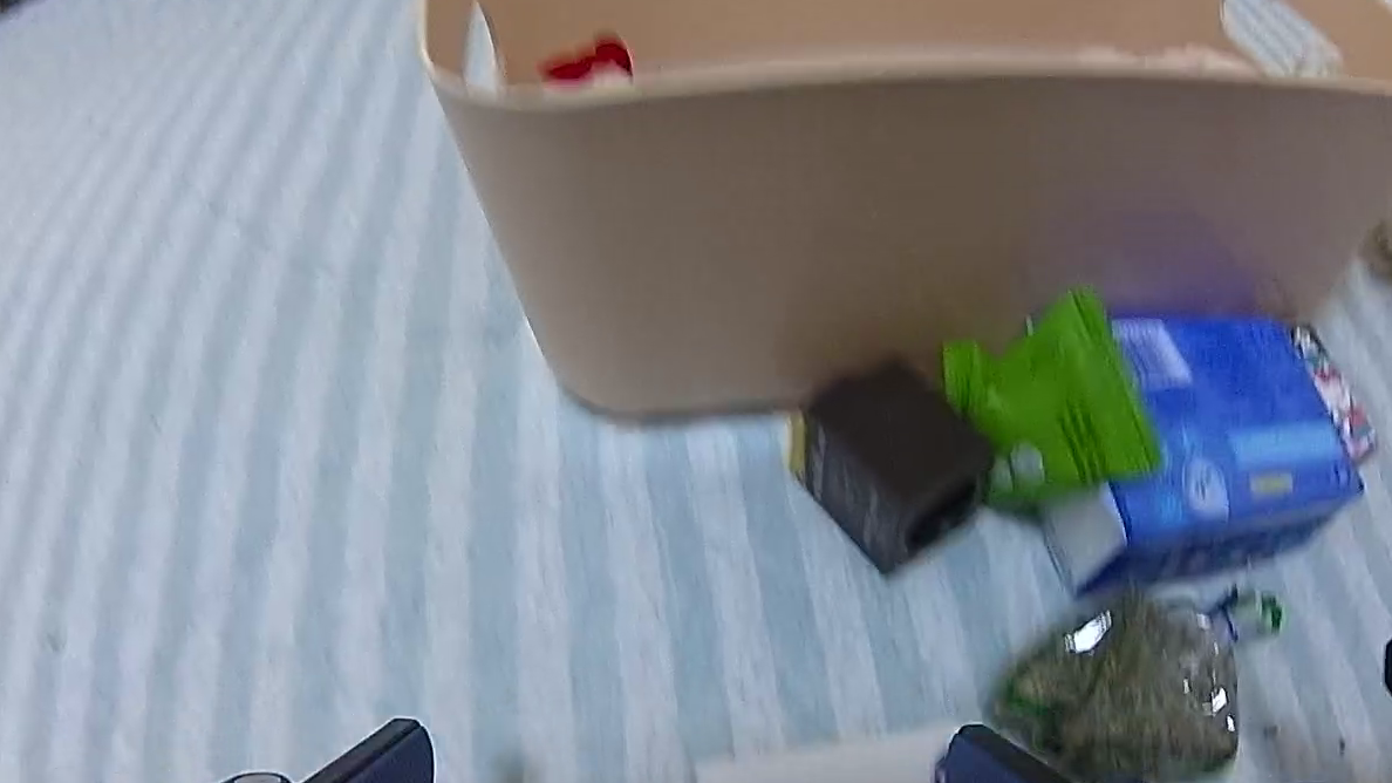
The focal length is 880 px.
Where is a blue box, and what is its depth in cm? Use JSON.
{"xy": [1220, 463], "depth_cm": 19.4}
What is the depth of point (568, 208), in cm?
17.5
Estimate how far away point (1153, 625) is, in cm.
19.4
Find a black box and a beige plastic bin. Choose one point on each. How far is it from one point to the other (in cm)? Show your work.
Black box: pixel (886, 463), depth ≈ 20.4 cm
Beige plastic bin: pixel (927, 147), depth ≈ 16.4 cm
Gap in the image plane ≈ 6.3 cm
Depth gap = 20.4 − 16.4 = 4.0 cm
Distance = √(gap in the image plane² + depth gap²) = √(6.3² + 4.0²) = 7.5 cm
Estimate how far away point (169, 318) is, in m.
0.273
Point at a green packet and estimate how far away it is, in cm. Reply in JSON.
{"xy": [1056, 404], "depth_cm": 19.3}
